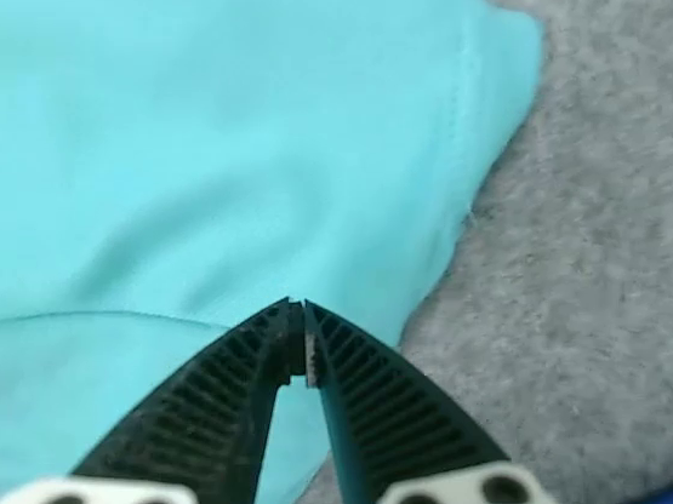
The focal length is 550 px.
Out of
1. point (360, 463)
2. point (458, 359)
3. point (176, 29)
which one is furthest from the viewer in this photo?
point (458, 359)

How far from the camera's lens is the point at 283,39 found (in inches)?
6.15

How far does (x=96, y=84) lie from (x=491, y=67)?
11.4 centimetres

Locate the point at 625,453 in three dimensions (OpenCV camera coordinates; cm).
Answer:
(10.5, 7.3, 20.2)

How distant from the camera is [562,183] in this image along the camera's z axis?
178mm

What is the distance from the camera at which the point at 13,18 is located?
0.482 feet

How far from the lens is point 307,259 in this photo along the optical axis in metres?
0.167

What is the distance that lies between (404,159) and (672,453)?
0.496ft

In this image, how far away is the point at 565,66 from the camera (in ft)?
0.560

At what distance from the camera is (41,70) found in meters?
0.150

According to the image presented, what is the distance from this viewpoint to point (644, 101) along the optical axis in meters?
0.177

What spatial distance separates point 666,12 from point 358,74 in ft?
0.334

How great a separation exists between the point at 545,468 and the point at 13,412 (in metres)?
0.176

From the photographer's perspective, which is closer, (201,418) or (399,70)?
(201,418)

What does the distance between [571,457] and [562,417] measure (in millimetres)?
17

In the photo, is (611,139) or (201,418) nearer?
(201,418)

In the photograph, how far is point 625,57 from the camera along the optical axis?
0.569 ft

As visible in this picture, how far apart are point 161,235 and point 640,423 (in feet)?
0.585

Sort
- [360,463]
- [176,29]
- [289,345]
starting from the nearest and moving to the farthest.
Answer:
[360,463] < [289,345] < [176,29]

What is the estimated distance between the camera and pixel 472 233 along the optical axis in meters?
0.178

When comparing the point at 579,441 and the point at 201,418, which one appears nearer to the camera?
the point at 201,418

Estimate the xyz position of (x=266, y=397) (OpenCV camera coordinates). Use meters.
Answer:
(-0.014, 0.028, 0.108)

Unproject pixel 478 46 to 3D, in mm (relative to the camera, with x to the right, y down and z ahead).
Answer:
(42, -61, 164)
